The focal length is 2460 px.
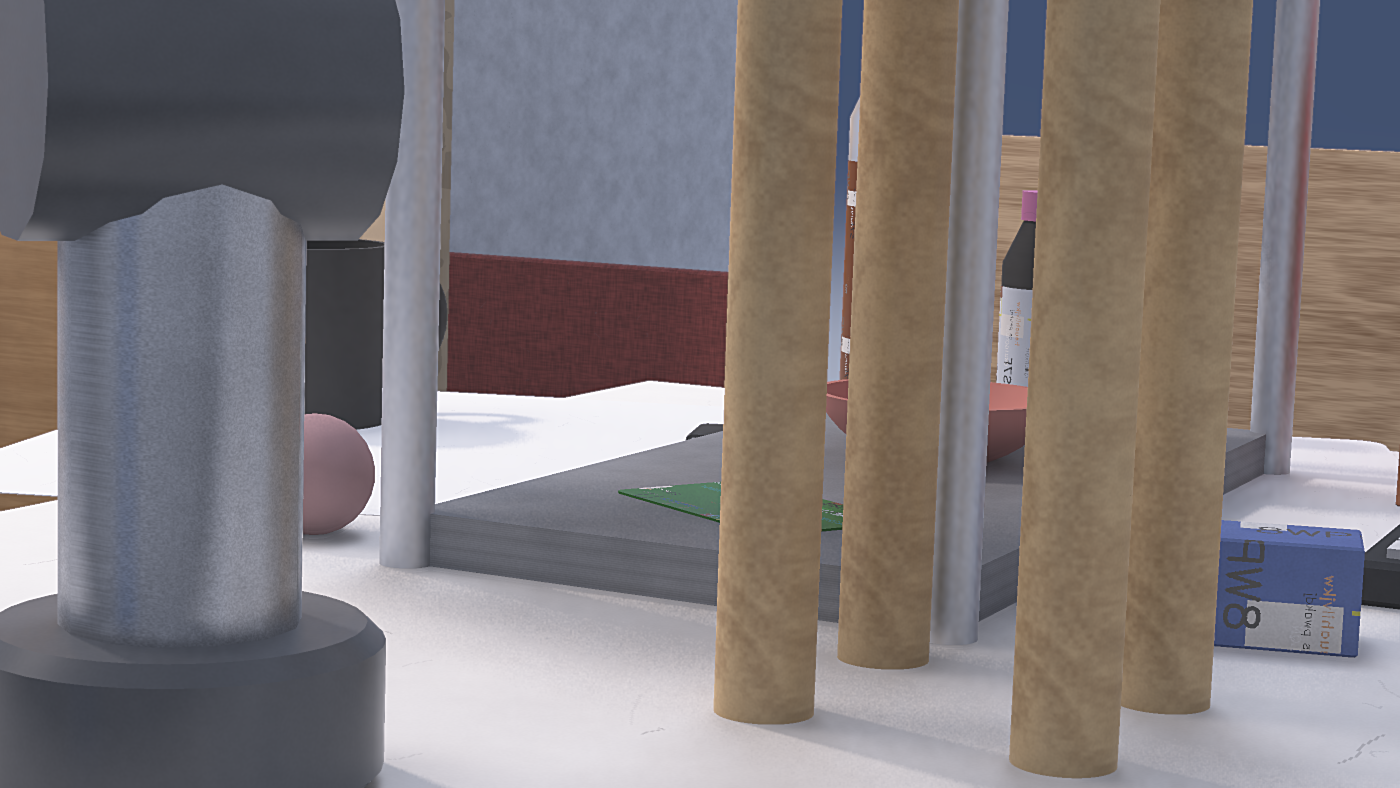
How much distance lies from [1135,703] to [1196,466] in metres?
0.06

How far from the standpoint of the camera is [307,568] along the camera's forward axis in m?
0.76

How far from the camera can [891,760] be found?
1.847ft

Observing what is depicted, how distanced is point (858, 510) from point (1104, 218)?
13.9 centimetres

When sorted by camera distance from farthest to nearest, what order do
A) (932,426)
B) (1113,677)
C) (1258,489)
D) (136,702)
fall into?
(1258,489), (932,426), (1113,677), (136,702)

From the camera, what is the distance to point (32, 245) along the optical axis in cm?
285.6

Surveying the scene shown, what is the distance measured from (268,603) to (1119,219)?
200mm

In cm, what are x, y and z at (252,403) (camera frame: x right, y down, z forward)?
(-9.1, 0.2, 50.1)

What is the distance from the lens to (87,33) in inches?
18.46

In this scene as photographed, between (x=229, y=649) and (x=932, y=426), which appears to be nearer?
(x=229, y=649)

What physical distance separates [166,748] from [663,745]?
12.9cm

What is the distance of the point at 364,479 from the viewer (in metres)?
0.80

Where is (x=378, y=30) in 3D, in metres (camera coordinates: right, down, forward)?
(-0.065, -0.073, 0.496)

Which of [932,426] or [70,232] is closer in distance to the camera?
[70,232]

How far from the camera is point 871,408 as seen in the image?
644 mm

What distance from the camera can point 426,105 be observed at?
0.74m

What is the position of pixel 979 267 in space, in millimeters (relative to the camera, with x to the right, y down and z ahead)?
(76, -34, 667)

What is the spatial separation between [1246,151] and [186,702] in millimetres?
1074

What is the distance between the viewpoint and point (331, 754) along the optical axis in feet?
1.65

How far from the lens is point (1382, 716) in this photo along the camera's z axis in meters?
0.62

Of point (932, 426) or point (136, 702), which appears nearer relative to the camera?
point (136, 702)

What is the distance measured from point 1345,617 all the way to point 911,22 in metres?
0.21

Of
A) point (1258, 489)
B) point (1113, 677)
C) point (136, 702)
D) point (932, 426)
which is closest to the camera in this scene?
point (136, 702)
